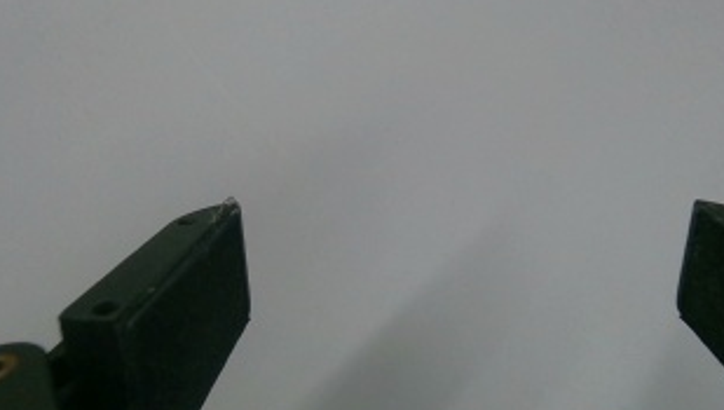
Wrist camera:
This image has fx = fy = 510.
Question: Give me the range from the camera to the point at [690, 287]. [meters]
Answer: 0.092m

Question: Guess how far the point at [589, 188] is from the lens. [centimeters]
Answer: 18.2cm

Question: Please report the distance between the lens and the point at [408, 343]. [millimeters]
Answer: 152mm

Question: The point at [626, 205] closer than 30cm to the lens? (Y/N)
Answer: Y

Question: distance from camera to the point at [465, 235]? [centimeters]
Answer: 17.3cm

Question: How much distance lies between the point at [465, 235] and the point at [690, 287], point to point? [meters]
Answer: 0.086m

